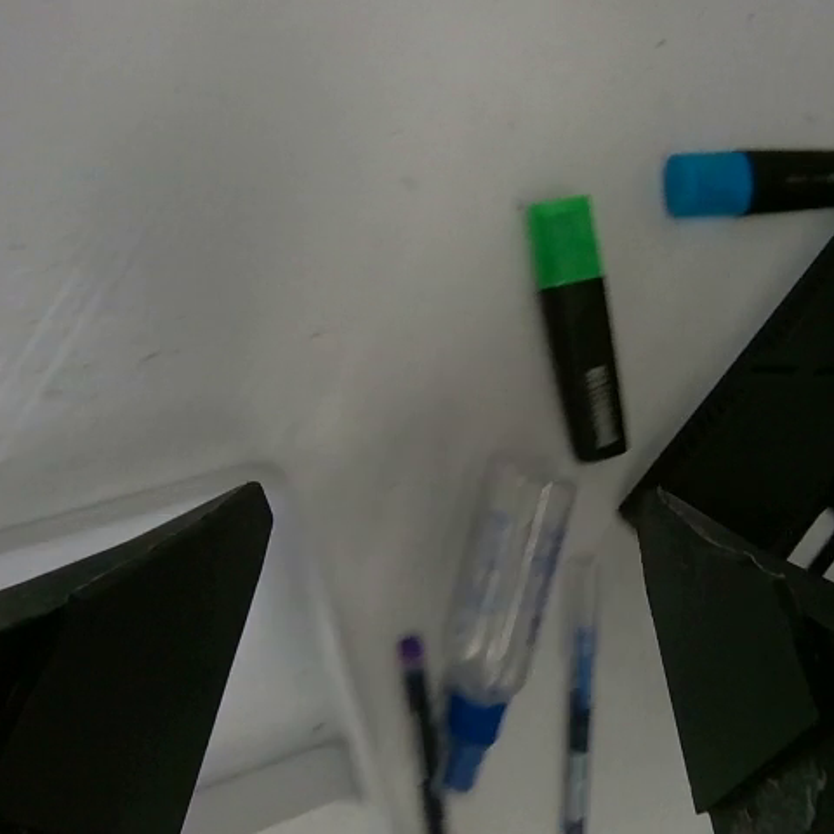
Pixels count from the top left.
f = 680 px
Nudging the blue pen at (579, 694) sideways with fingers on its left side in the camera's view: away from the gripper or toward the gripper? Away from the gripper.
Sweeping your eyes across this photo in one direction, from which side, right or left, should you start so that the purple pen at (423, 720) is seen before the blue pen at (579, 694)? Left.
